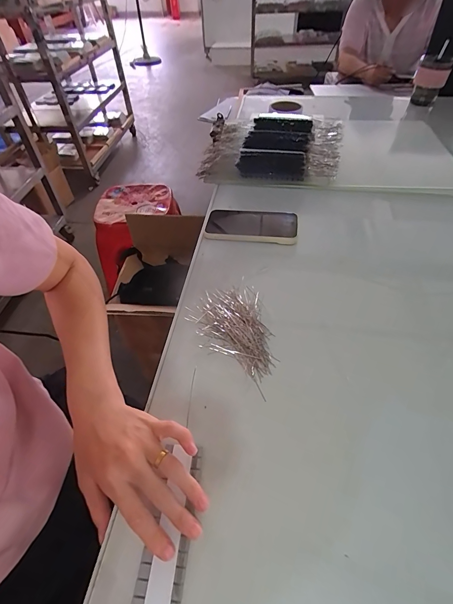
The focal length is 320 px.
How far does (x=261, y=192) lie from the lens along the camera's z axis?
2.256ft

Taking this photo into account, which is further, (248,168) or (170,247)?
(170,247)

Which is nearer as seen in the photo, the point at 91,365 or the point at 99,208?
the point at 91,365

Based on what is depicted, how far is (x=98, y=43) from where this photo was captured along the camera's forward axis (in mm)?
2137

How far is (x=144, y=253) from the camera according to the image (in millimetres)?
1063

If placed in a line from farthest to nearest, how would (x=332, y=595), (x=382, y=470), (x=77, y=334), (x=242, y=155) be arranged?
(x=242, y=155)
(x=77, y=334)
(x=382, y=470)
(x=332, y=595)

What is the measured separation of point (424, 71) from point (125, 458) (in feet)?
4.296

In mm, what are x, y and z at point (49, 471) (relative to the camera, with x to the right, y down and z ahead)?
(-198, 190, 358)

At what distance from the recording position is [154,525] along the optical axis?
0.274 metres

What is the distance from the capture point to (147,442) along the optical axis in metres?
0.303

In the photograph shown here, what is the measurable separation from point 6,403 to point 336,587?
0.376 meters

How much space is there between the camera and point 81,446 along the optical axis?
1.032ft

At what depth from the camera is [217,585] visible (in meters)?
0.260

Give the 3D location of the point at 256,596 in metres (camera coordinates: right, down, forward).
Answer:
(0.024, 0.236, 0.256)

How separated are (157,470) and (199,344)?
6.18 inches

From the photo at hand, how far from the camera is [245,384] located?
373 millimetres

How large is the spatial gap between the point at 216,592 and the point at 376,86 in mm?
1763

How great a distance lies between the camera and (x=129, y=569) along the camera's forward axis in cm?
26.5

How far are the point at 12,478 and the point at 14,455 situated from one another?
23 mm

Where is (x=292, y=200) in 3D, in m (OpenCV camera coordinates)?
(0.142, -0.219, 0.689)

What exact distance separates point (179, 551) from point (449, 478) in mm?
262

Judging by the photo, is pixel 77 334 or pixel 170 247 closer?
pixel 77 334

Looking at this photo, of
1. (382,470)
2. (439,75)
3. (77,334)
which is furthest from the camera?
(439,75)
